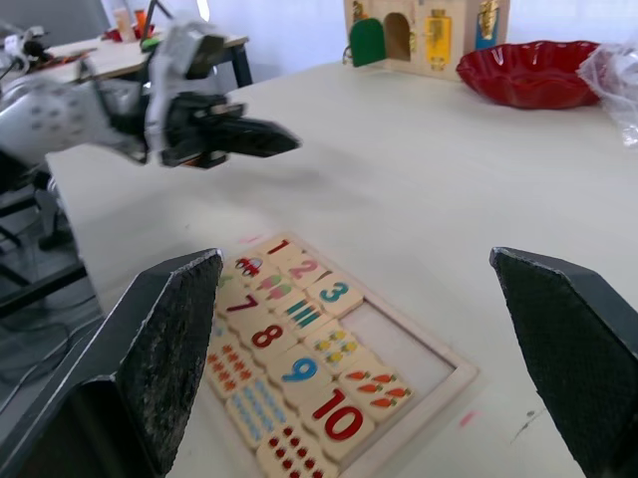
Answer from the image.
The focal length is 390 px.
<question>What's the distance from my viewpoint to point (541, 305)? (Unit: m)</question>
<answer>approx. 0.081 m</answer>
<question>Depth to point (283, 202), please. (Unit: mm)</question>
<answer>approx. 393 mm</answer>
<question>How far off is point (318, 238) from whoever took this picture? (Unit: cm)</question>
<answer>approx. 33.6 cm</answer>
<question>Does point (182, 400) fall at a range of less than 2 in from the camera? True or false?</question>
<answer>false</answer>
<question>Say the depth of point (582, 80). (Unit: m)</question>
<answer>approx. 0.453 m</answer>
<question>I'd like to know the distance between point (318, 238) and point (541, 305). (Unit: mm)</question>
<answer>approx. 259 mm</answer>
